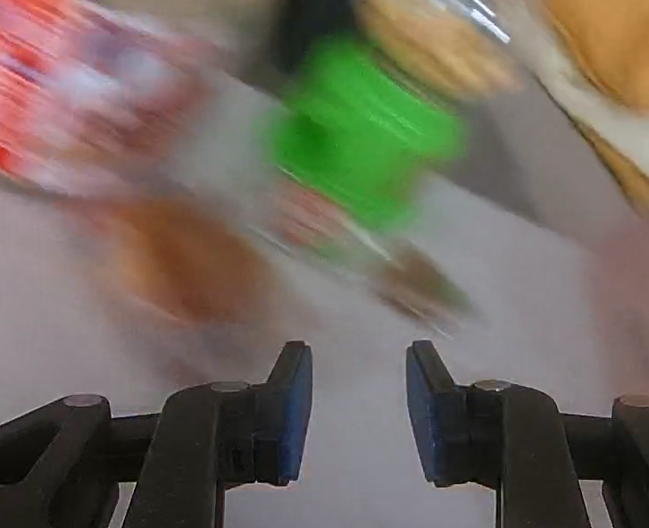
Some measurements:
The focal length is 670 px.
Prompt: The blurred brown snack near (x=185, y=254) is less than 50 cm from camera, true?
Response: Yes

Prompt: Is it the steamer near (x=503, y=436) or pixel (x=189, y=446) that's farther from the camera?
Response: Steamer not found

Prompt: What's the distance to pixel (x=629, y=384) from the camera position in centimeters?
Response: 31

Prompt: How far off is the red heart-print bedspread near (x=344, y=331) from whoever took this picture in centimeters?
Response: Red heart-print bedspread not found

